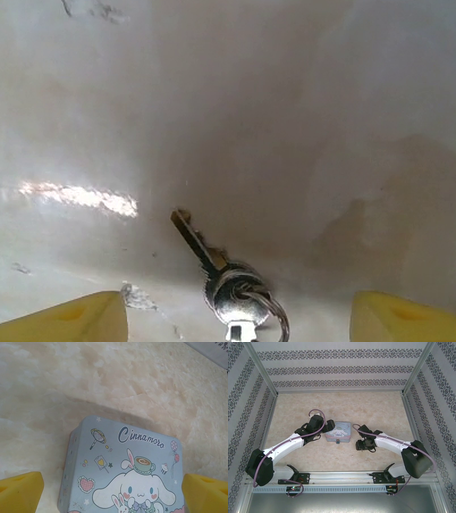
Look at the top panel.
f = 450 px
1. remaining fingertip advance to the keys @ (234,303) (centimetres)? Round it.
about 1 cm
